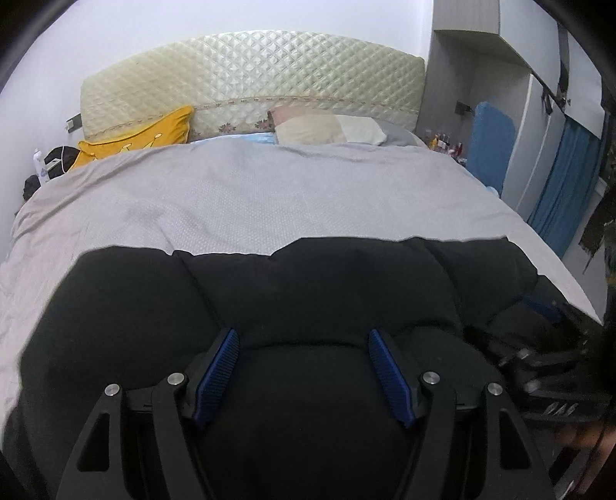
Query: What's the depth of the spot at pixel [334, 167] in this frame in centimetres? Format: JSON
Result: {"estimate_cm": 56.1}
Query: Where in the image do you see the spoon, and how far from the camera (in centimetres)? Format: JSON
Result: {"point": null, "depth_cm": null}
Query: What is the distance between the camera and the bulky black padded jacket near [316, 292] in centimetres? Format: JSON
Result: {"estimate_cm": 12.8}
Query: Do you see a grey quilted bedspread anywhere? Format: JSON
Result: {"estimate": true}
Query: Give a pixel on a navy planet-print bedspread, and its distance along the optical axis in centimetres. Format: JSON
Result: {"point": null, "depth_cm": null}
